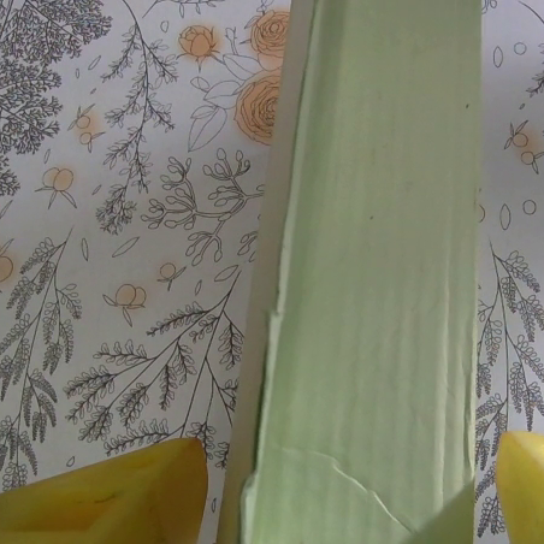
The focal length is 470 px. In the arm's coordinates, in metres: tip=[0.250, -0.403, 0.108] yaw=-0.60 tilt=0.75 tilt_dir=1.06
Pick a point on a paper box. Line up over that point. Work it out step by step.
Paper box: at (350, 469)
Where the gripper would land: (351, 458)
Offset right in the image ≈ 0.001 m
Offset up in the image ≈ -0.001 m
Image right, in the arm's axes = (cos(yaw), sin(yaw)) = (cos(-0.60), sin(-0.60)) = (0.825, -0.565)
Image up, in the arm's axes = (-sin(yaw), cos(yaw)) = (0.565, 0.825)
Move = offset right × image right + offset up × image up = 0.001 × (0.825, -0.565) + (-0.001) × (0.565, 0.825) = (0.000, -0.001) m
Goal = tip + move = (0.250, -0.403) + (0.000, -0.001) = (0.250, -0.404) m
Distance to move = √(0.000² + (-0.001)²) = 0.001 m
Lined up already (within 0.02 m)? 0.001 < 0.02, so yes
